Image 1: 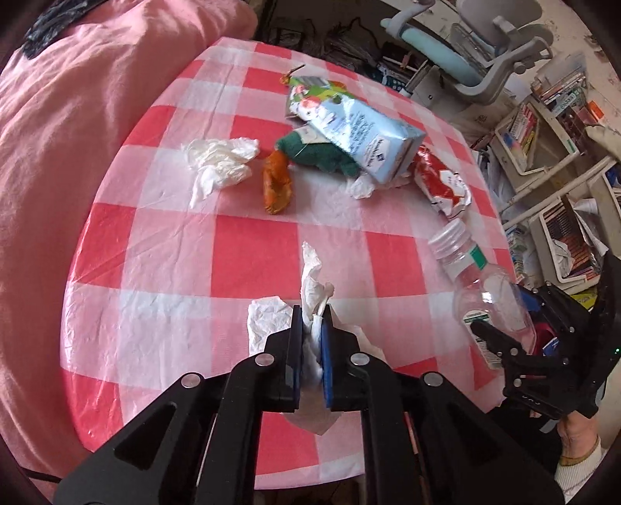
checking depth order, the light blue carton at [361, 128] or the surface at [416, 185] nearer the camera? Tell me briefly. The light blue carton at [361, 128] is closer to the camera.
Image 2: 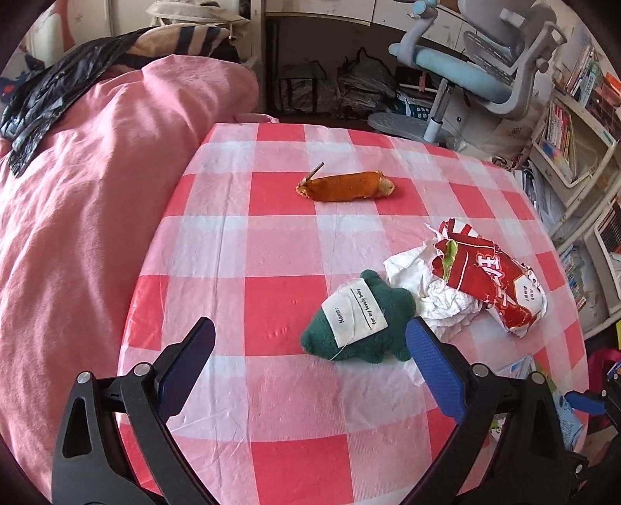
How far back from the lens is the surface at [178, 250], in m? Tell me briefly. Depth: 0.161 m.
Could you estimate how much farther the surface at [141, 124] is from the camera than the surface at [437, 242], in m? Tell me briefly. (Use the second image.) 0.051 m.
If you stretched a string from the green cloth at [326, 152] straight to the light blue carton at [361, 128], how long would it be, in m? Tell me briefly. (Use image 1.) My estimate is 0.033 m.
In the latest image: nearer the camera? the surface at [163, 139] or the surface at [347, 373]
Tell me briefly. Looks like the surface at [347, 373].
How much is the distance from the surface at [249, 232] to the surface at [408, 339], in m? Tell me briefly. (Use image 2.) 0.132 m
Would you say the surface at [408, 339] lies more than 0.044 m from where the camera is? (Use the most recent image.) Yep.
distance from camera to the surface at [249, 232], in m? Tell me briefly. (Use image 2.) Maybe 0.178 m.
